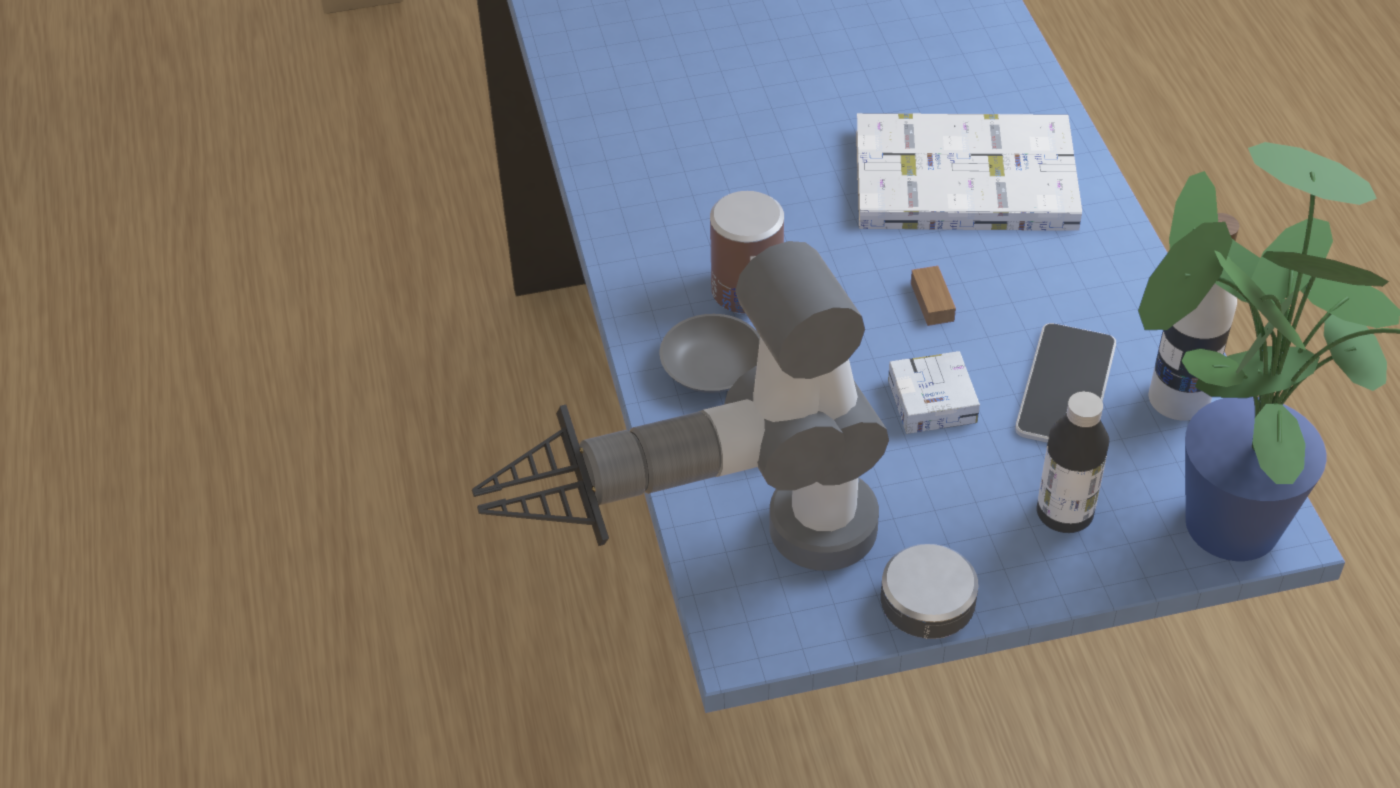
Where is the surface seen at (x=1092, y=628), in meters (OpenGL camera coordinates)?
(0.353, -0.211, -1.743)

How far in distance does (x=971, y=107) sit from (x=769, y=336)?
76.2 centimetres

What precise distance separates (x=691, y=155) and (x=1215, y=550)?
0.740 meters

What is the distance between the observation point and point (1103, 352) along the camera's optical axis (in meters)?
1.927

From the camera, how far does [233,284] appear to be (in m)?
3.277

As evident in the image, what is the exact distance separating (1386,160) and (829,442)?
2.165 meters

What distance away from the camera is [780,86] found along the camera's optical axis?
222.9 centimetres

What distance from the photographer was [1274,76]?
11.785 ft

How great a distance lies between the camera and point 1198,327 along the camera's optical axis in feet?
5.846

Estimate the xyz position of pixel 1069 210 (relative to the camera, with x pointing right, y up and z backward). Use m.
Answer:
(0.389, 0.193, -2.041)

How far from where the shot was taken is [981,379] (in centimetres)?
191.7

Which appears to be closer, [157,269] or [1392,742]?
[1392,742]

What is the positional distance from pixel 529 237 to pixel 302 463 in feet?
1.700

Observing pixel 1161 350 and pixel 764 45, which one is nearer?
pixel 1161 350

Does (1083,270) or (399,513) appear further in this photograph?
(399,513)

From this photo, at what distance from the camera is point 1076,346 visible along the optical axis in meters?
1.934

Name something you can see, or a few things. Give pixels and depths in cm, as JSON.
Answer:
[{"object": "phone", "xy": [1062, 375], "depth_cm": 190.8}, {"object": "block", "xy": [933, 295], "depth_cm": 197.0}]

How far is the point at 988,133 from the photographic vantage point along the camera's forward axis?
212.6cm
